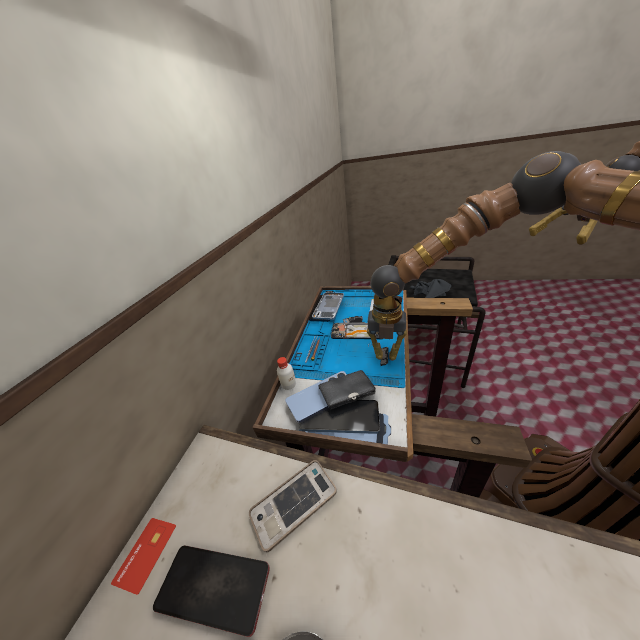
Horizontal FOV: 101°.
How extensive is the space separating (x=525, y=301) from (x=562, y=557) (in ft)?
7.088

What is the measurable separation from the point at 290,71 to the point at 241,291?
97.2 cm

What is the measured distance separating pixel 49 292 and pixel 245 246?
18.94 inches

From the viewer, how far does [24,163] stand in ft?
1.020

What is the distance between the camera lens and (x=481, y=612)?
32.4 centimetres

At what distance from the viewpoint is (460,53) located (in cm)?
160.3

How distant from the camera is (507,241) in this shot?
7.027 ft

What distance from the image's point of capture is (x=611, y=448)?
0.598 m

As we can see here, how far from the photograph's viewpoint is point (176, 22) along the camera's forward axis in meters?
0.515

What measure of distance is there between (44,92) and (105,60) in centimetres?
12.7

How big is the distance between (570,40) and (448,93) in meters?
0.625

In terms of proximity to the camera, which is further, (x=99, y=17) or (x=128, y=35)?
(x=128, y=35)

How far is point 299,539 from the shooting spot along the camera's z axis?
40.8cm

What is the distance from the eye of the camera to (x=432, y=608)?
1.091 ft

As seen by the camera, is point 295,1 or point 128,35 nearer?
point 128,35

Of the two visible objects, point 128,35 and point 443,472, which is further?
point 443,472

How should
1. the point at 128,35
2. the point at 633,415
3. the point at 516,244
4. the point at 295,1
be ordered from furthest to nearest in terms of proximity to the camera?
1. the point at 516,244
2. the point at 295,1
3. the point at 633,415
4. the point at 128,35

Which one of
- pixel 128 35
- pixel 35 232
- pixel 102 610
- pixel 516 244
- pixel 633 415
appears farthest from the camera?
pixel 516 244

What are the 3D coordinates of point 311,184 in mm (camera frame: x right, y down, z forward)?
(-43, -684, 1323)

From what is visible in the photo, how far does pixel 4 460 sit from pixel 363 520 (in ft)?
1.547

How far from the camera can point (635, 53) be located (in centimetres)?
145.2

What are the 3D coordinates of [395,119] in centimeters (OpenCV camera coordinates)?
(53.6, -142.2, 185.9)

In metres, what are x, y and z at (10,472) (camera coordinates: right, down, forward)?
(-0.358, 0.176, 0.303)
